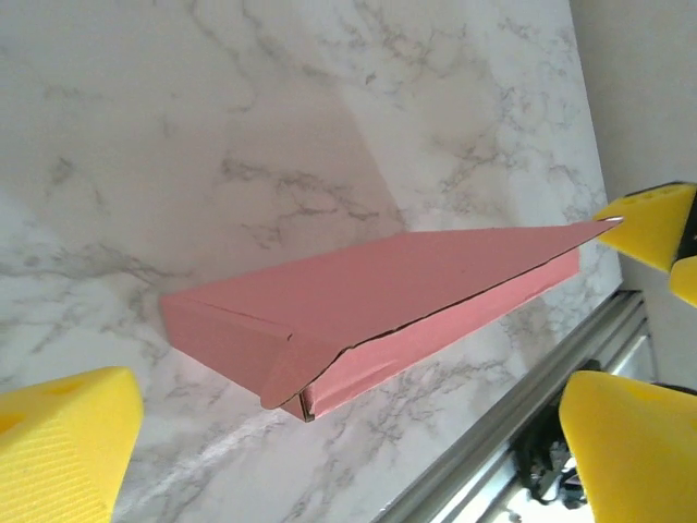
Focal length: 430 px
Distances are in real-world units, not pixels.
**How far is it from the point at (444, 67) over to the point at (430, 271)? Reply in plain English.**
Close to 0.278 meters.

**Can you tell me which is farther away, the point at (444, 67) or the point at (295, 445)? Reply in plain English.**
The point at (444, 67) is the farther one.

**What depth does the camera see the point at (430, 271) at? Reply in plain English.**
Around 0.189 meters.

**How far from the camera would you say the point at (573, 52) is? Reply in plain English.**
The depth is 0.573 meters.

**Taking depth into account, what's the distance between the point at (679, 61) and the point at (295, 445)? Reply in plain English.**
Roughly 0.662 meters.

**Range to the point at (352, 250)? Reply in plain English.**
The depth is 0.293 meters.

